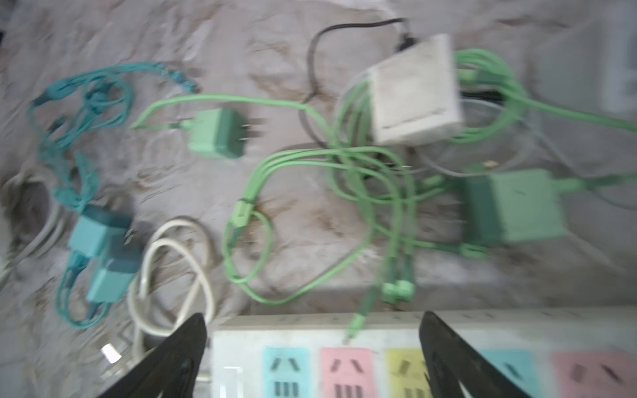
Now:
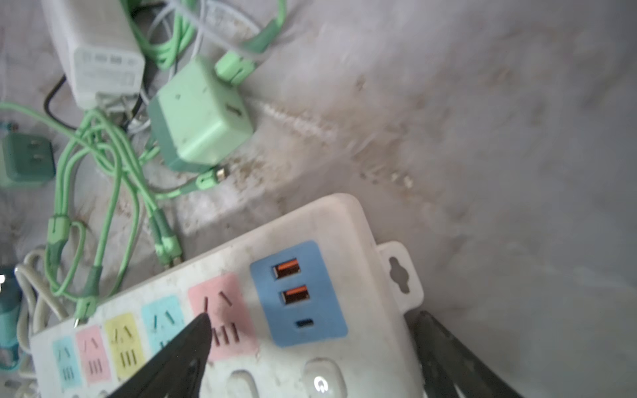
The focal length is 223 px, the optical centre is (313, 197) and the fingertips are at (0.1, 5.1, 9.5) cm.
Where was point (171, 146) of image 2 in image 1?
[497, 226]
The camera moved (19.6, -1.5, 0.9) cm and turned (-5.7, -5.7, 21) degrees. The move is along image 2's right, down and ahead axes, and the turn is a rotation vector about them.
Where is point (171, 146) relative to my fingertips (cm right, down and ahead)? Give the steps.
Same point in image 1: (497, 226)
Lens distortion: small
With the camera's turn undone = (497, 226) rotated by (5.7, 5.7, -21) degrees = (533, 127)
Disparity in x = 533 − 171 = 362 px
Pixels from centre = 533 − 313 = 220 px
Depth = (focal length × move right − pixels from centre × move ahead) / disparity = (223 × 19.6 − 220 × 0.9) / 362 = (4370.8 − 198) / 362 = 4172.8 / 362 = 11.5 cm
Right of the camera ≈ -7.3 cm
Down from the camera ≈ -2.4 cm
Offset = (right, down, depth) − fingertips = (-7.3, -2.4, 11.5) − (0.1, 5.1, 9.5) = (-7.4, -7.5, 2.0) cm
Between the fingers? no
